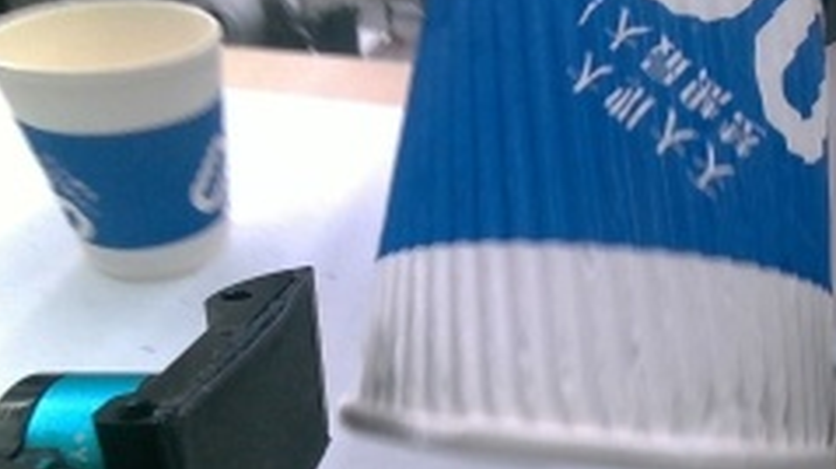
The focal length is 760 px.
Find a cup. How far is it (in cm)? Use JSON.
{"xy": [117, 40], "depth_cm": 29.9}
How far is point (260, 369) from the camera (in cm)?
8.2
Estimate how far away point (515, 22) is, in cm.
10.6
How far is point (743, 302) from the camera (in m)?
0.100
